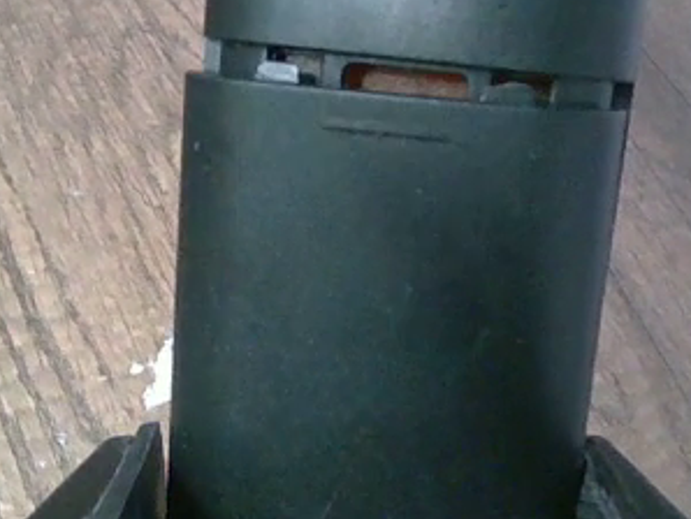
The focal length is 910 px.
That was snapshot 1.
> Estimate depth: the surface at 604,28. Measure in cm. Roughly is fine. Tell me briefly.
Somewhere near 8cm.
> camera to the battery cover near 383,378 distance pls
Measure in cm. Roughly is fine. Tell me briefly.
The camera is 8cm from the battery cover near 383,378.
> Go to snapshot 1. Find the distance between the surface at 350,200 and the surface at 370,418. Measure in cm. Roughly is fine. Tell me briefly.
Looks like 2cm.
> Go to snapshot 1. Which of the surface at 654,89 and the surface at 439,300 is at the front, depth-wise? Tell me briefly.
That would be the surface at 439,300.
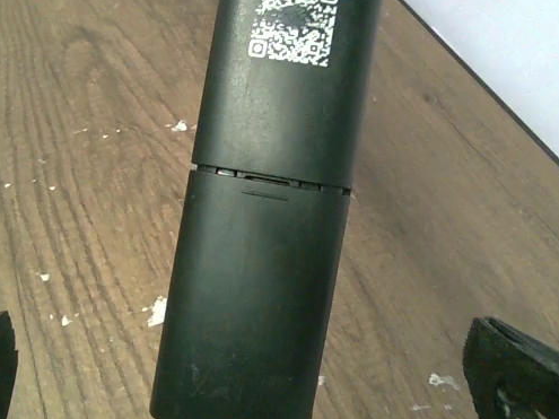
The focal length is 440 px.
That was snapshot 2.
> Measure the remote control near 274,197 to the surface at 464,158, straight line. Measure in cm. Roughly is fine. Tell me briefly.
Approximately 40cm.
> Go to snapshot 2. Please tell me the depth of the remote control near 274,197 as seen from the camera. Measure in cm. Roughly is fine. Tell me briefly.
The depth is 10cm.
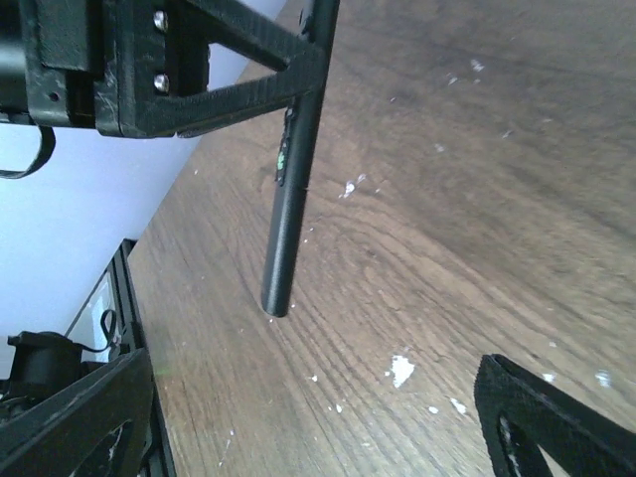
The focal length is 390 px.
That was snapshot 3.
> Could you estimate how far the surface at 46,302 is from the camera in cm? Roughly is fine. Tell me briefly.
The depth is 71cm.
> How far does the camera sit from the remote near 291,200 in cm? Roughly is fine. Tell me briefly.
Roughly 17cm.
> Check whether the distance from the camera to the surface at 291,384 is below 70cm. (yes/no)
Yes.
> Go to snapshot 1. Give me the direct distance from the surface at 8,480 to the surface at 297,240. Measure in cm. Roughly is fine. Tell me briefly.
About 20cm, straight-line.
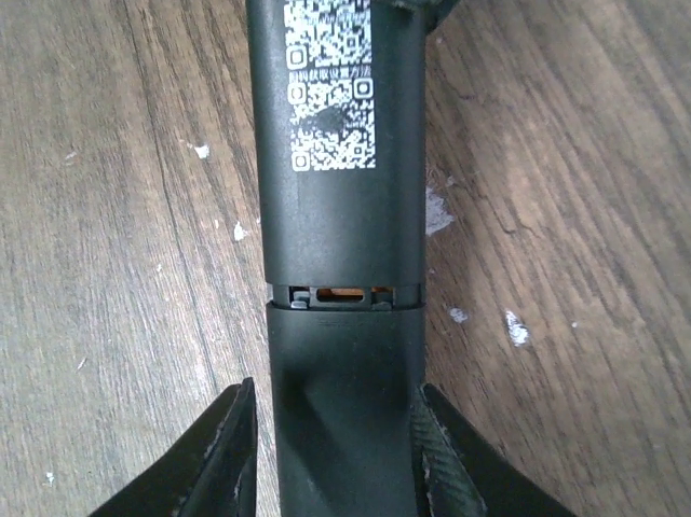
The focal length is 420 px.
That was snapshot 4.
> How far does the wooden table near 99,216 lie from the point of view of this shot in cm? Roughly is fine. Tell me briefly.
About 15cm from the camera.
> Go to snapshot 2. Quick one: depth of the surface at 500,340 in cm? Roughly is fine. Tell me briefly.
It's about 8cm away.
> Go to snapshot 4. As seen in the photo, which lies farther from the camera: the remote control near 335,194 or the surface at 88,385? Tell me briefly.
The surface at 88,385 is further away.
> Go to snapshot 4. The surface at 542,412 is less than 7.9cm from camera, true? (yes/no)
No.
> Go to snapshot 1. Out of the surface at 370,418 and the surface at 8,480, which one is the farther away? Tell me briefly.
I think the surface at 8,480.
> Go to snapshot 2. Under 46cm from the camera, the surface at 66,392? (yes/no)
Yes.
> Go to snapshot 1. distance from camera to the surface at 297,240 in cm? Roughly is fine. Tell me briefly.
Approximately 8cm.
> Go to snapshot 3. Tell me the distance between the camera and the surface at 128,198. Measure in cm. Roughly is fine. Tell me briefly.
About 67cm from the camera.
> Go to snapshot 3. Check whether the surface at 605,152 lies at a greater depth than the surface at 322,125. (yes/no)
No.
